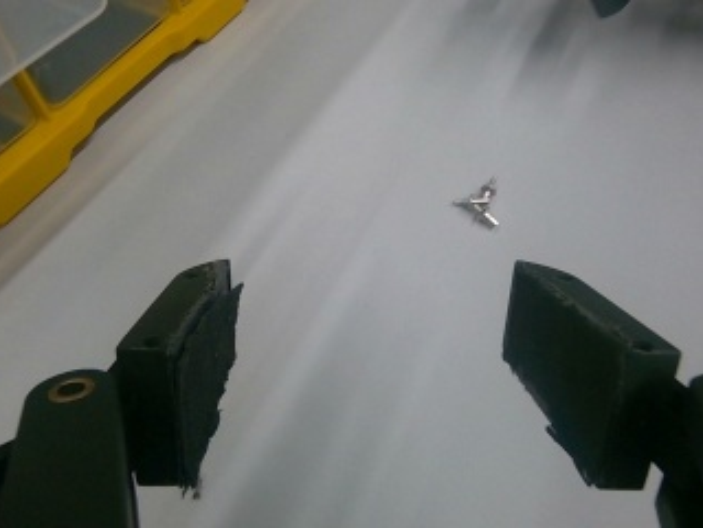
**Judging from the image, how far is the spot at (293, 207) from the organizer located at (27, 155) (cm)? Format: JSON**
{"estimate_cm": 14.7}

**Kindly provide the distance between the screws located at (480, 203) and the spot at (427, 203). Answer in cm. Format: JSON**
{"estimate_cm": 3.0}

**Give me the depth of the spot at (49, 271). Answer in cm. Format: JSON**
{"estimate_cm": 24.2}

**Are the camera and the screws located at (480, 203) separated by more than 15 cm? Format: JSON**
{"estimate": true}

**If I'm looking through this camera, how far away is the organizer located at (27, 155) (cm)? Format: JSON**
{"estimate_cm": 25.1}

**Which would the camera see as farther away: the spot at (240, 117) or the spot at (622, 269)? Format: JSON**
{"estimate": "spot at (240, 117)"}

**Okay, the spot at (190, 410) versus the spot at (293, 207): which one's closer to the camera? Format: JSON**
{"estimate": "spot at (190, 410)"}

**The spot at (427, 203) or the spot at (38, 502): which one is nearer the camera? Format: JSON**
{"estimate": "spot at (38, 502)"}

